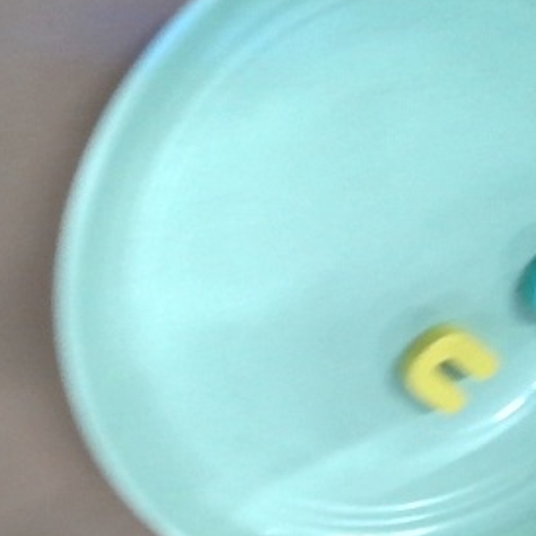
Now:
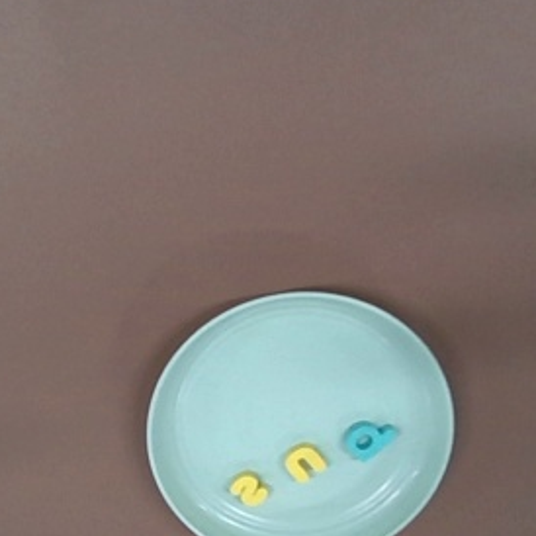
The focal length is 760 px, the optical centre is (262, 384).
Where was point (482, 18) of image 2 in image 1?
out of view
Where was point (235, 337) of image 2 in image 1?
[226, 106]
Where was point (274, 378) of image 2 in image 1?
[343, 191]
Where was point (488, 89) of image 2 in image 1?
out of view
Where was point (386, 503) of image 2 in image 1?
out of view
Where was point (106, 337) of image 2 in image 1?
out of view
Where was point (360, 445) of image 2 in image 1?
out of view
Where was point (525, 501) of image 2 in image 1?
out of view
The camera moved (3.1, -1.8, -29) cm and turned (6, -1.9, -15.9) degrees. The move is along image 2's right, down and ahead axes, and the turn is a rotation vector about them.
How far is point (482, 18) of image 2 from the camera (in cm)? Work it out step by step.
Same point in image 1: out of view, so can't triangulate
Depth ≈ 41.9 cm
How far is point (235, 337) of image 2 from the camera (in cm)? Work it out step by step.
Same point in image 1: (226, 106)
Lens distortion: small
Without the rotation = (226, 106) rotated by (-6, 1.9, 15.9) degrees = (316, 196)
Parallax in y = 196 - 337 = -141 px
Pixels from centre = 196 - 384 = -188 px
Depth = (focal length * move down - pixels from centre * move ahead) / parallax = (760 * (-1.8) - (-188) * (-29)) / (-141) = (-1368 - 5452) / (-141) = -6820 / (-141) = 48.4 cm
